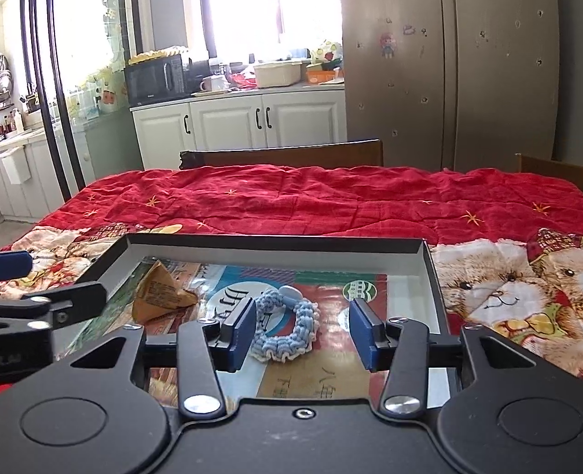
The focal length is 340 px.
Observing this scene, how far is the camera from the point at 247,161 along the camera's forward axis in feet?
2.434

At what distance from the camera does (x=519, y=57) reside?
0.965m

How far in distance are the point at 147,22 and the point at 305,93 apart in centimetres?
138.1

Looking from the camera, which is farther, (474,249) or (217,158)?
(217,158)

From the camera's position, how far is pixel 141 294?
0.885ft

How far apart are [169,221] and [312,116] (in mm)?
1373

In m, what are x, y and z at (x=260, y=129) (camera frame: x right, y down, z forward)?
(-0.170, -0.575, 1.776)

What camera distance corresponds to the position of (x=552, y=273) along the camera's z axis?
10.75 inches

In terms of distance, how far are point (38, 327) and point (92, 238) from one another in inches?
15.50

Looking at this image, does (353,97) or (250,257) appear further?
(353,97)

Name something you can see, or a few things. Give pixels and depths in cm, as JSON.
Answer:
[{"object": "tray", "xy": [278, 243], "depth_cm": 32.6}]

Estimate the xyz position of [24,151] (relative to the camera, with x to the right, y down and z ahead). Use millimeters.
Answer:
(-2203, -671, 2105)

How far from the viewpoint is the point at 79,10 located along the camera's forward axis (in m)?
1.454

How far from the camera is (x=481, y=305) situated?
0.262 m

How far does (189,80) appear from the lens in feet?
5.948

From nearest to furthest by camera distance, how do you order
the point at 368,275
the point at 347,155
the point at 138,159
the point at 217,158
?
the point at 368,275
the point at 347,155
the point at 217,158
the point at 138,159

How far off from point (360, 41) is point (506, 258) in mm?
1121

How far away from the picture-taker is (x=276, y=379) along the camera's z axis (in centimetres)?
22.3
